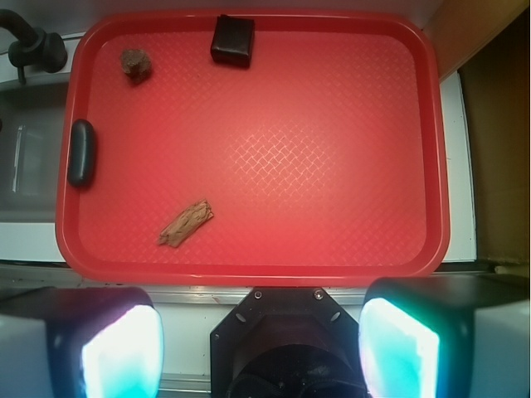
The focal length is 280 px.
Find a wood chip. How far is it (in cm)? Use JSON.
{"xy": [185, 223], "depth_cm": 26.4}
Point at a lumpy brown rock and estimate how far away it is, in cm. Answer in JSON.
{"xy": [136, 63], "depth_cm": 27.0}
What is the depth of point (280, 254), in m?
0.266
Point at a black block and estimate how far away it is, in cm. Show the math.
Position in the image: (232, 39)
Edge pixels: (213, 38), (252, 44)
Apparent size = sqrt((252 - 213)**2 + (44 - 38)**2) = 39 px
True size ~ 4.0 cm
Depth = focal length * true size / apparent size = 280 * 4.0 / 39 = 28.7 cm
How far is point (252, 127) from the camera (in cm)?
27.8
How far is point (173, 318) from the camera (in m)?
0.269
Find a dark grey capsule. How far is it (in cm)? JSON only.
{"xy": [80, 152], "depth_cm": 26.2}
